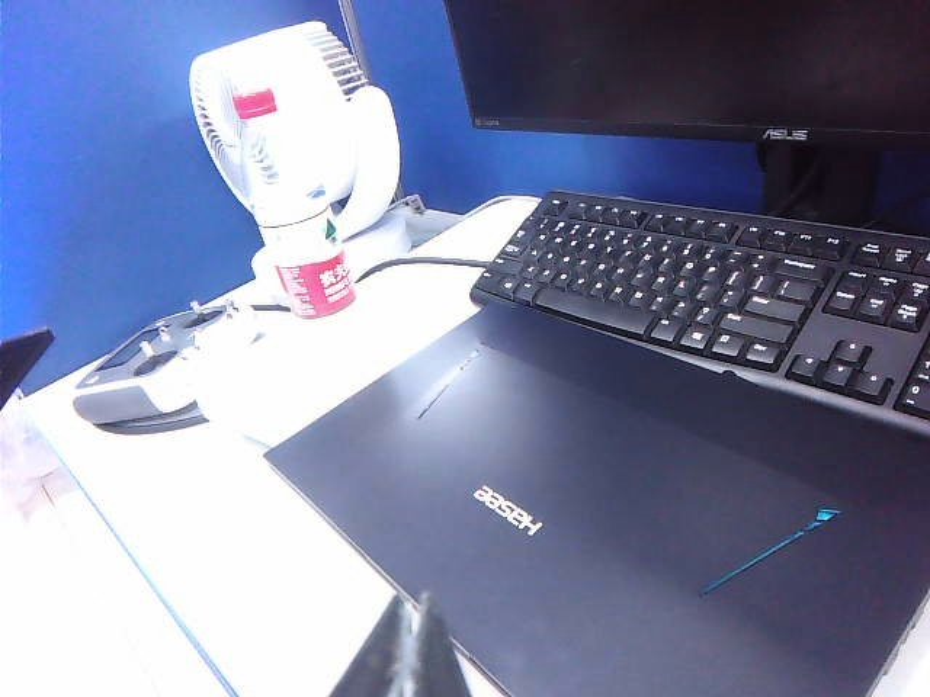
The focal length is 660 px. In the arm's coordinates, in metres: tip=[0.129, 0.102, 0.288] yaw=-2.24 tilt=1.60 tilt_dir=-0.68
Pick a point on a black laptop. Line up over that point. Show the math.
Black laptop: pixel (625, 537)
Going straight down, the gripper lands: below the picture
Error right in the picture ~ 0.047 m
Error up in the picture ~ 0.182 m
Picture right, in the arm's axes = (cos(yaw), sin(yaw)) = (cos(-2.24), sin(-2.24)) = (-0.620, -0.784)
Picture up, in the arm's axes = (-sin(yaw), cos(yaw)) = (0.784, -0.620)
Move = error right * picture right + error up * picture up = 0.047 * (-0.620, -0.784) + 0.182 * (0.784, -0.620) = (0.114, -0.150) m
Target = tip + move = (0.129, 0.102) + (0.114, -0.150) = (0.243, -0.048) m
Distance to move = sqrt(0.114**2 + (-0.150)**2) = 0.188 m
Lined up before the move (within 0.02 m)? 0.188 >= 0.02, so no
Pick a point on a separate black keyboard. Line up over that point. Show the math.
Separate black keyboard: pixel (725, 292)
Going straight down, the gripper lands: below the picture
Error right in the picture ~ 0.158 m
Error up in the picture ~ 0.382 m
Picture right, in the arm's axes = (cos(yaw), sin(yaw)) = (cos(-2.24), sin(-2.24)) = (-0.620, -0.784)
Picture up, in the arm's axes = (-sin(yaw), cos(yaw)) = (0.784, -0.620)
Move = error right * picture right + error up * picture up = 0.158 * (-0.620, -0.784) + 0.382 * (0.784, -0.620) = (0.202, -0.361) m
Target = tip + move = (0.129, 0.102) + (0.202, -0.361) = (0.331, -0.259) m
Distance to move = sqrt(0.202**2 + (-0.361)**2) = 0.414 m
Lined up before the move (within 0.02 m)? 0.414 >= 0.02, so no
